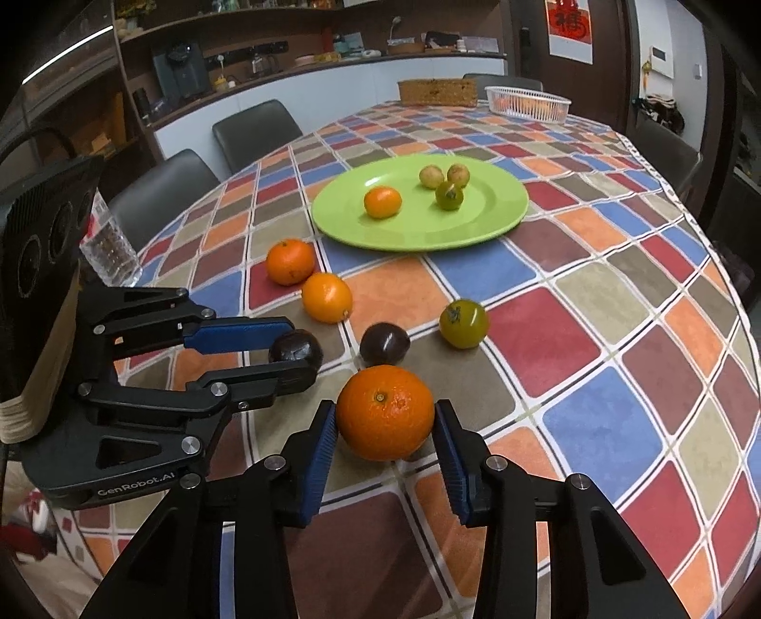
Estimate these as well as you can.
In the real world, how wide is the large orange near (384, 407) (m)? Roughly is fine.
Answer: Around 0.04 m.
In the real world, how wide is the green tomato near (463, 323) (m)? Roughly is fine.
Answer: Around 0.03 m.
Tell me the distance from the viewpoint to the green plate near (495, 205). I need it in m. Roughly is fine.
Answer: Around 0.25 m.
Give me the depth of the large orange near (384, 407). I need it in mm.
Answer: Around 104 mm.
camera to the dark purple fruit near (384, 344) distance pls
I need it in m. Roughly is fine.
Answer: Around 0.16 m.
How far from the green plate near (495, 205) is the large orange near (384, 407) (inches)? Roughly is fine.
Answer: Around 9 in.
